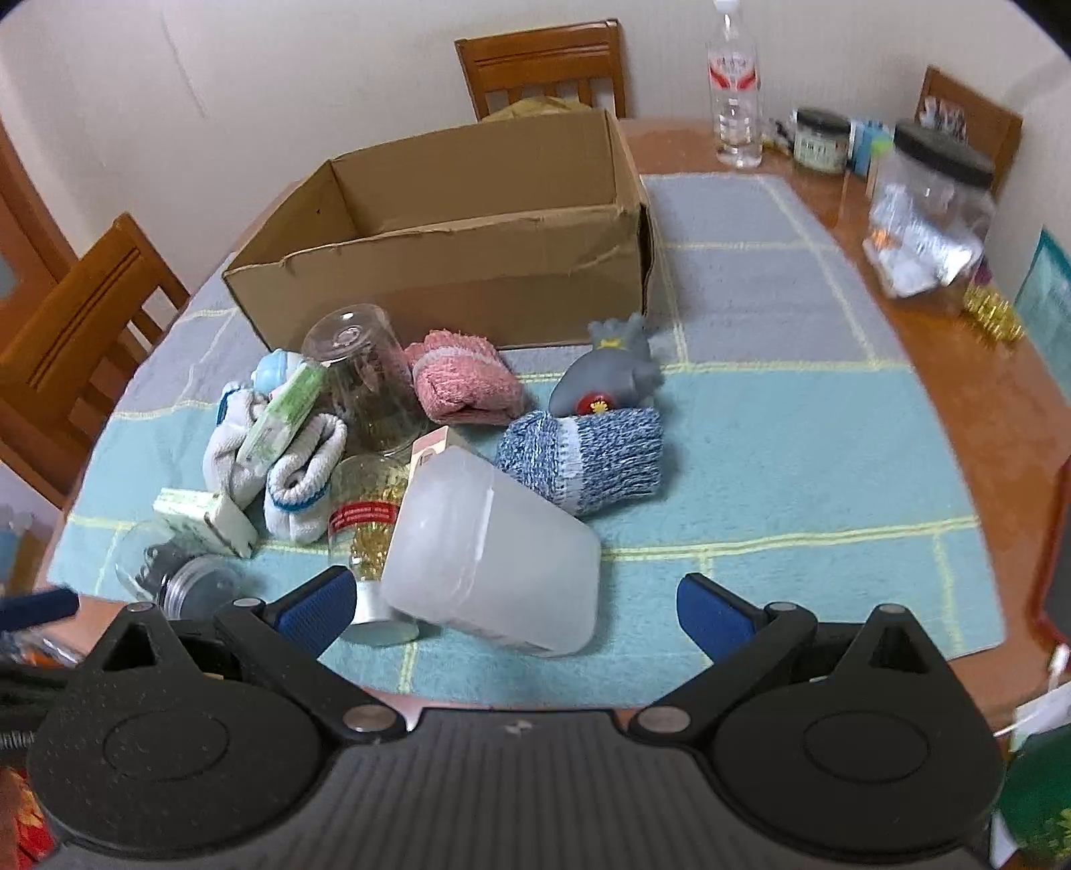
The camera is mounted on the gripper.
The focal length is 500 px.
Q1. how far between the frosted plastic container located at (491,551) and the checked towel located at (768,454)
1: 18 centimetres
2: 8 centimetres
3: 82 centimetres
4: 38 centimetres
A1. 1

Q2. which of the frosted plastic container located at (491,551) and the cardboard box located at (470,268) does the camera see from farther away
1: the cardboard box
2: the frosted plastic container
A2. 1

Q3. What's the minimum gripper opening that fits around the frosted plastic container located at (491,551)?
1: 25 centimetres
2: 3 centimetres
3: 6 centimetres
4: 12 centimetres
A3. 3

